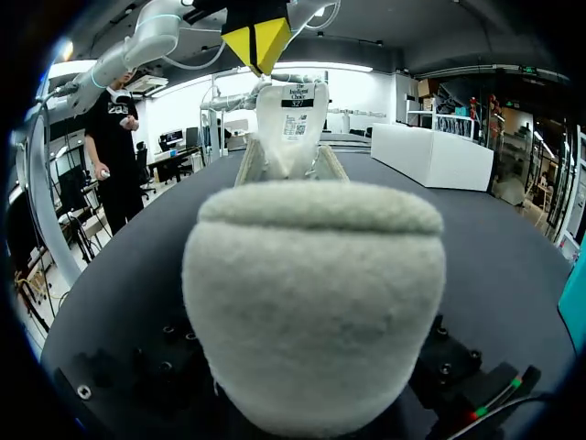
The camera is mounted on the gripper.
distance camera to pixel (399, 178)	18 inches.
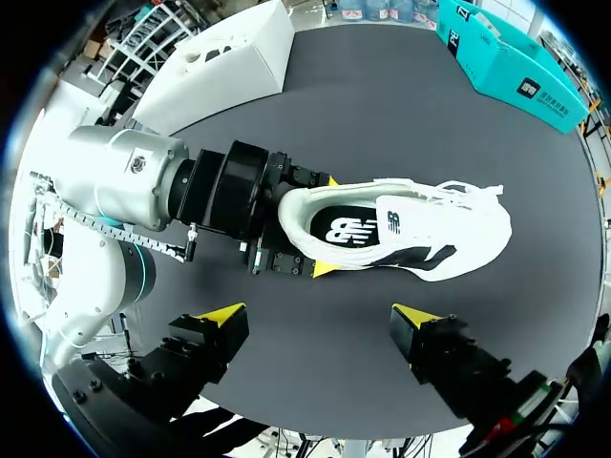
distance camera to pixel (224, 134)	13 inches.
